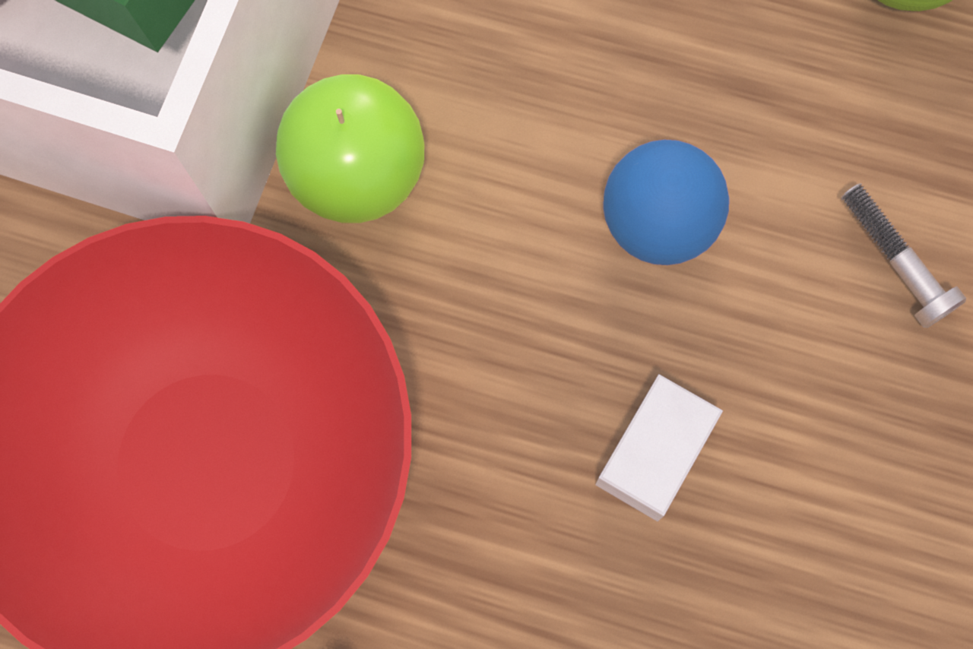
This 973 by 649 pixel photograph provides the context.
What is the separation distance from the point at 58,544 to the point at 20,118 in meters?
0.183

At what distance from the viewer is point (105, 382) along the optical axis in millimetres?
574

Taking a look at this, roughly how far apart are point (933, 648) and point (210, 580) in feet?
1.040

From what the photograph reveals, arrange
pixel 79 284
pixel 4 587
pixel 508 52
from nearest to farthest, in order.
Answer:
pixel 4 587, pixel 79 284, pixel 508 52

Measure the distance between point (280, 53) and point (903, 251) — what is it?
0.977 ft

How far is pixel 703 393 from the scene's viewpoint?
1.895 feet

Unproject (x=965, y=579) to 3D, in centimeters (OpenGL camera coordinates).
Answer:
(21.1, -11.2, -55.4)

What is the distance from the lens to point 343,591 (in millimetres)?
502

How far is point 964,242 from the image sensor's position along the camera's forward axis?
0.594 m

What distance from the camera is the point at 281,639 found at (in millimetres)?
504

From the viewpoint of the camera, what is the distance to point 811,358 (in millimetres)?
581

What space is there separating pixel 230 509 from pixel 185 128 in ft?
0.578

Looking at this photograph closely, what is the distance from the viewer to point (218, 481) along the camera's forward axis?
0.567m

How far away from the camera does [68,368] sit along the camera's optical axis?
1.853ft

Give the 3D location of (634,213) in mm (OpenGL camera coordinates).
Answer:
(65, 49, -550)

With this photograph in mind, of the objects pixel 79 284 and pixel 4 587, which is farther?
pixel 79 284

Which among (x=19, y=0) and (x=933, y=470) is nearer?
(x=933, y=470)
